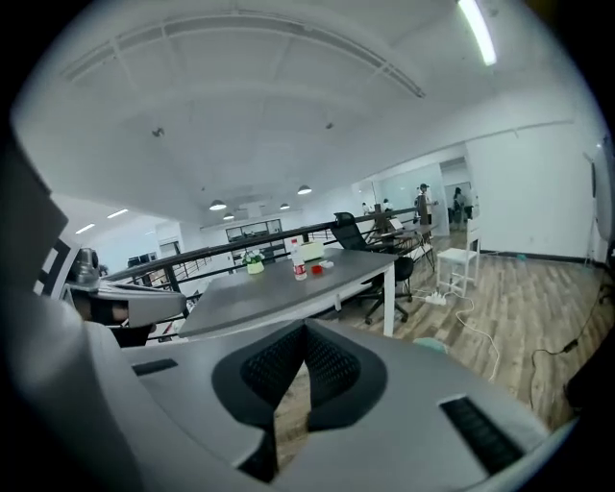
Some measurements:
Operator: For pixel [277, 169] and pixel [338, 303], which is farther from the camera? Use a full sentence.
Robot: Of pixel [277, 169] and pixel [338, 303], the camera is farther from pixel [277, 169].
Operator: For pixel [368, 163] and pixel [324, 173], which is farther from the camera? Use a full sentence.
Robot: Of pixel [368, 163] and pixel [324, 173], the camera is farther from pixel [324, 173].
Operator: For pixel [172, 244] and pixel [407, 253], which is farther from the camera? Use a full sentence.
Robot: Of pixel [172, 244] and pixel [407, 253], the camera is farther from pixel [172, 244].
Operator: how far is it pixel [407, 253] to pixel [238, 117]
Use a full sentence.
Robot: The segment joining pixel [407, 253] and pixel [238, 117] has a length of 4.18 metres.
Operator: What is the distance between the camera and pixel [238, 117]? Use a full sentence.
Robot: The estimated depth of pixel [238, 117] from the camera is 2.08 metres.
